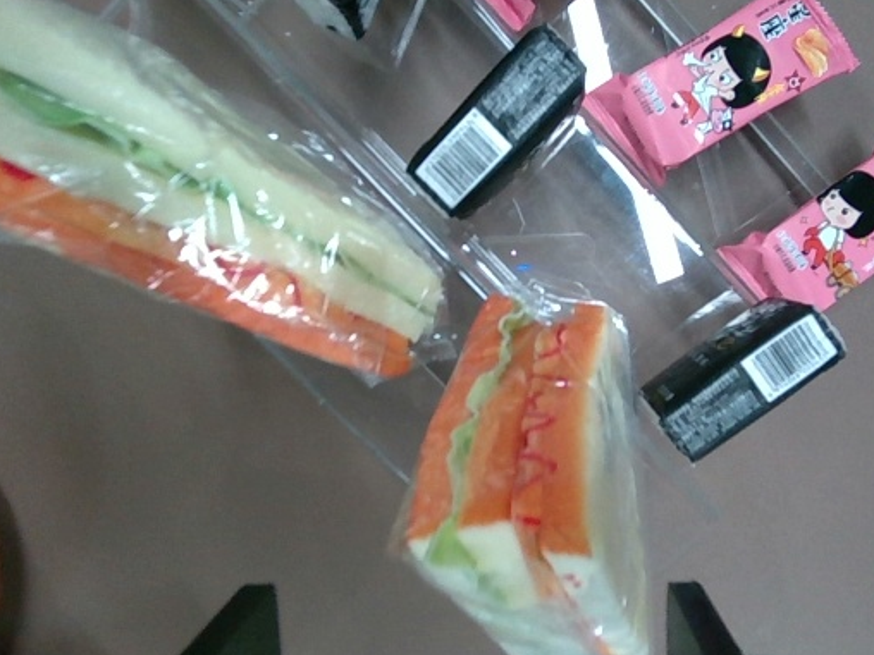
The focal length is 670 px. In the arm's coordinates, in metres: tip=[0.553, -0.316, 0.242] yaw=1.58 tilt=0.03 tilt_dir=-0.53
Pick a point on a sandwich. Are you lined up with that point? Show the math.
Sandwich: at (522, 483)
Going straight down, the gripper lands at: (478, 589)
Error right in the picture ≈ 0.011 m
Error up in the picture ≈ 0.024 m
Picture right, in the arm's axes = (cos(yaw), sin(yaw)) = (cos(1.58), sin(1.58)) = (-0.009, 1.000)
Picture up, in the arm's axes = (-sin(yaw), cos(yaw)) = (-1.000, -0.009)
Move = error right × picture right + error up × picture up = 0.011 × (-0.009, 1.000) + 0.024 × (-1.000, -0.009) = (-0.024, 0.011) m
Goal = tip + move = (0.553, -0.316) + (-0.024, 0.011) = (0.529, -0.305) m
Length of the move = √((-0.024)² + 0.011²) = 0.026 m
Lined up (within 0.02 m)? 0.026 ≥ 0.02, so no
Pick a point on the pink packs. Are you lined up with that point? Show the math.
Pink packs: at (744, 78)
Going straight down, the gripper lands at: (478, 589)
Error right in the picture ≈ 0.115 m
Error up in the picture ≈ 0.158 m
Picture right, in the arm's axes = (cos(yaw), sin(yaw)) = (cos(1.58), sin(1.58)) = (-0.009, 1.000)
Picture up, in the arm's axes = (-sin(yaw), cos(yaw)) = (-1.000, -0.009)
Move = error right × picture right + error up × picture up = 0.115 × (-0.009, 1.000) + 0.158 × (-1.000, -0.009) = (-0.159, 0.114) m
Goal = tip + move = (0.553, -0.316) + (-0.159, 0.114) = (0.394, -0.202) m
Length of the move = √((-0.159)² + 0.114²) = 0.196 m
Lined up (within 0.02 m)? 0.196 ≥ 0.02, so no
